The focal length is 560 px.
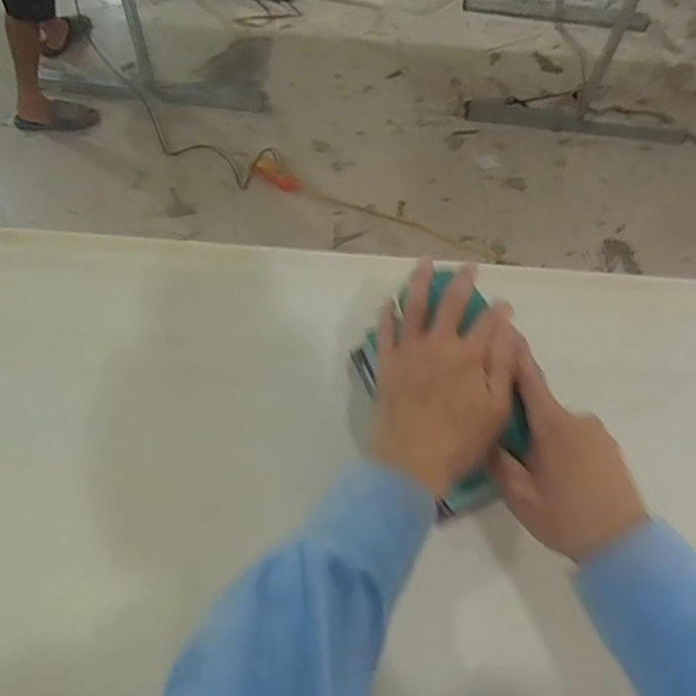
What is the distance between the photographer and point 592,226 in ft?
6.035

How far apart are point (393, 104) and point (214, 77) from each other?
665 millimetres

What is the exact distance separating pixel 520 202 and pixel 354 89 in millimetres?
765

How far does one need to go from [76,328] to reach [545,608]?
0.493 m

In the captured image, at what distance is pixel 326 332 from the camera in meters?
0.580

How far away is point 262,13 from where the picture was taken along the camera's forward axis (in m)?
2.240

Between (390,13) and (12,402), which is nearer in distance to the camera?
(12,402)

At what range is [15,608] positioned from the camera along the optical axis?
41.5 cm

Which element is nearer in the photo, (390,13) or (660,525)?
(660,525)

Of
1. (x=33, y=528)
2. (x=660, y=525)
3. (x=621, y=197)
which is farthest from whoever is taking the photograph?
(x=621, y=197)

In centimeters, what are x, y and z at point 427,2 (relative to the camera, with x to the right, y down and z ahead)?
(35.5, -153.7, 249.8)

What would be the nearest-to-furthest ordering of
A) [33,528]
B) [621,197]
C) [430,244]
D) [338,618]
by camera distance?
[338,618]
[33,528]
[430,244]
[621,197]

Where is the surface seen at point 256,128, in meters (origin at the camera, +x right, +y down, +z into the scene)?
(-0.317, -0.758, 1.937)

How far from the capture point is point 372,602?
30.9cm

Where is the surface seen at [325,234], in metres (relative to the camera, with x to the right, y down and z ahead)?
(-0.069, -0.352, 1.739)

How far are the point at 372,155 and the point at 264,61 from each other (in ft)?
1.706

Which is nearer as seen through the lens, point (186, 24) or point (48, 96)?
point (48, 96)

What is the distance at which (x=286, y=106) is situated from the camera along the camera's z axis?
201.0 cm

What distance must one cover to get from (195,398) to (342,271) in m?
0.212

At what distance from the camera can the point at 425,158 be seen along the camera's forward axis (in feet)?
6.661

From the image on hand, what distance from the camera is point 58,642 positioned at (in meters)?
0.426

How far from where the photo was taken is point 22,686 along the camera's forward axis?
0.397 metres

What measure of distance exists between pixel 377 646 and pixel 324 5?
2464 millimetres
